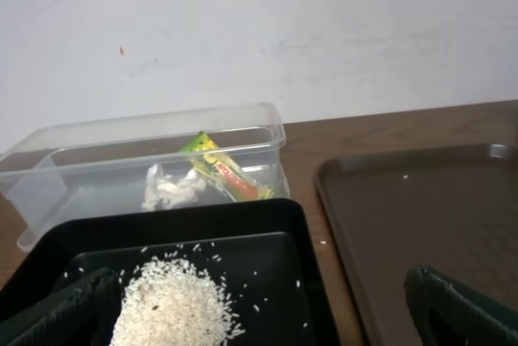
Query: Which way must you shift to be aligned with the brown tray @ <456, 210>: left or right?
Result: Relative to the end effector, the brown tray @ <456, 210> falls on the right.
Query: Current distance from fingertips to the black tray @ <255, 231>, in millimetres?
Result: From the fingertips, the distance to the black tray @ <255, 231> comes to 255 millimetres.
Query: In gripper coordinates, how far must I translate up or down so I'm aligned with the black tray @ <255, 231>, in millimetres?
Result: For the arm to point straight at the black tray @ <255, 231>, its up/down shift in the gripper frame is 139 millimetres down.
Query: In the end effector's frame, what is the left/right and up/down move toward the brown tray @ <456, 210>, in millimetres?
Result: To center the brown tray @ <456, 210> on the tool axis, the gripper moves 225 millimetres right and 123 millimetres down.
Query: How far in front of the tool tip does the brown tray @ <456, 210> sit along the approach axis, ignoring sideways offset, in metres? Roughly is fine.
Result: The along-axis distance from the fingertips to the brown tray @ <456, 210> works out to 0.23 metres.
